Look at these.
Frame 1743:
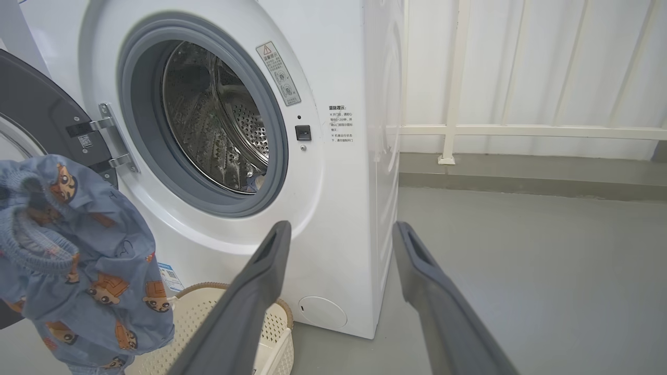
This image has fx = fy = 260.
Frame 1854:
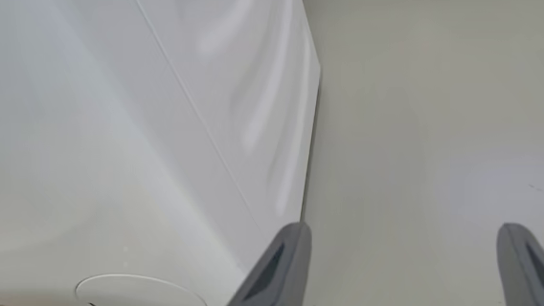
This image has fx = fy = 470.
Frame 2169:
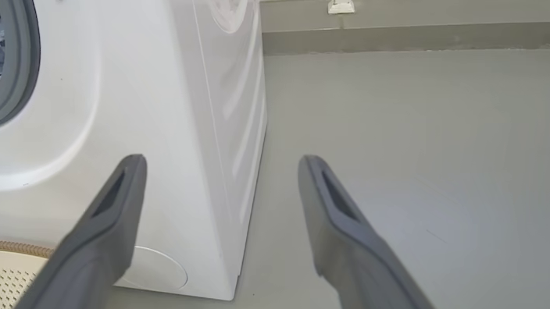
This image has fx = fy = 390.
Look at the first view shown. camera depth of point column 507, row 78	872 mm.
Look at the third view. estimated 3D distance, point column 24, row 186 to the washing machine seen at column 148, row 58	240 mm.
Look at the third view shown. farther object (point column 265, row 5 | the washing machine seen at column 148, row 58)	Point column 265, row 5.
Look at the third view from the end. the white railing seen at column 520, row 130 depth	912 mm.
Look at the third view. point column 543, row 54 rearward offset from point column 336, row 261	813 mm.
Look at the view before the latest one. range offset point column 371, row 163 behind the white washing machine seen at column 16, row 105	281 mm.
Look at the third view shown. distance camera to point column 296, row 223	613 mm.
